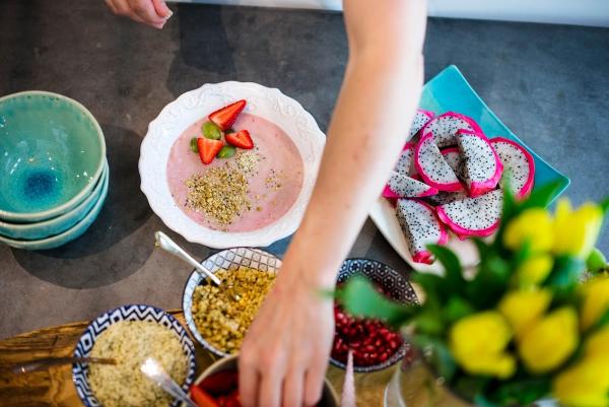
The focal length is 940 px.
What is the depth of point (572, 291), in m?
0.800
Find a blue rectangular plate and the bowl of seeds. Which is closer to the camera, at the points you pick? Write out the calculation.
Blue rectangular plate: at (491, 126), depth ≈ 127.2 cm
Bowl of seeds: at (227, 298), depth ≈ 103.5 cm
Comparison: 103.5 < 127.2
Closer: bowl of seeds
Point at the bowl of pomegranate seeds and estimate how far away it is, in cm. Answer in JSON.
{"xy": [367, 330], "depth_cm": 99.7}
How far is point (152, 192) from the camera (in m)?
1.152
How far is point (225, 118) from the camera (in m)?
1.229
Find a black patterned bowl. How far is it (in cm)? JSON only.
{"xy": [390, 288], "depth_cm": 103.4}
